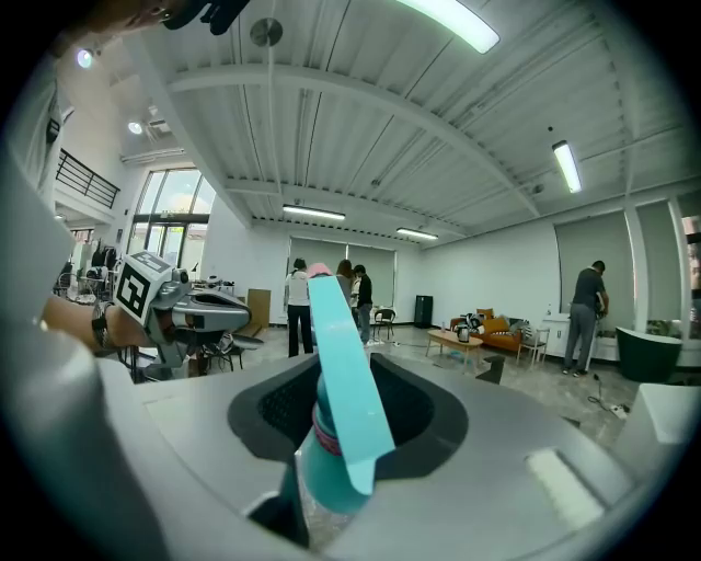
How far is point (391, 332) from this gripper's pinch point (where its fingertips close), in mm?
4588

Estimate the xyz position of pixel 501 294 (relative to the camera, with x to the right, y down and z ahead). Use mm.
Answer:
(3467, 414, 3040)

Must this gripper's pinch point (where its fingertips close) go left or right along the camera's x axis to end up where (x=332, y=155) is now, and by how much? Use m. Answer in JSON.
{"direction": "left", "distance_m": 0.235}

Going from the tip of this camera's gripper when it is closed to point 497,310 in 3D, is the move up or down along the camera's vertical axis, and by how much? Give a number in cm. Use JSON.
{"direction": "down", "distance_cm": 74.6}

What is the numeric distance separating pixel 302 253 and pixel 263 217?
1.490 m

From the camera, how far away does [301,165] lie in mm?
2114

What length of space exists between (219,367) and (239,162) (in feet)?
9.501

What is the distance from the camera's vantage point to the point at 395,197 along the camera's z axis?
2852mm

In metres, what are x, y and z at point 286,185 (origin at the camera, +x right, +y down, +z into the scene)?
(-1.110, -1.565, 2.550)

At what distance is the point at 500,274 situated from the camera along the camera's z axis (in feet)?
10.185

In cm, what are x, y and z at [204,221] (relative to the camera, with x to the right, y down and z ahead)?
(-430.2, -159.9, 379.9)

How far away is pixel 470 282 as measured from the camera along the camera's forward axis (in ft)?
12.634

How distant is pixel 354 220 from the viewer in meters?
4.148

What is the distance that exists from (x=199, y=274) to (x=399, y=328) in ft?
19.760

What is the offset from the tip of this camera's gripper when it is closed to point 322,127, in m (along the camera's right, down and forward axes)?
(-0.304, -1.694, 1.346)

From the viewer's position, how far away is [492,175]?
177.7 centimetres

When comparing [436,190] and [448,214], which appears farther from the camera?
[448,214]

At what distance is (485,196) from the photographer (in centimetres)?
231.8

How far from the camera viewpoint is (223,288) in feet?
11.084

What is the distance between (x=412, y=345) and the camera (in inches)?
130.95

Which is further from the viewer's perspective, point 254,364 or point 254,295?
point 254,295

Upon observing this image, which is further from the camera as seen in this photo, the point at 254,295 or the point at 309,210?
the point at 254,295

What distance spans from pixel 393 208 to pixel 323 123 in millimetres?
2136

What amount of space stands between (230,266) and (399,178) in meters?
4.539

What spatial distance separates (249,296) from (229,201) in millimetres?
2441

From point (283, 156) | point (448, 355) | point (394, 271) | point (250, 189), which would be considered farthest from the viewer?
point (394, 271)

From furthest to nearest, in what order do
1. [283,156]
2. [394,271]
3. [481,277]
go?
[394,271] → [481,277] → [283,156]
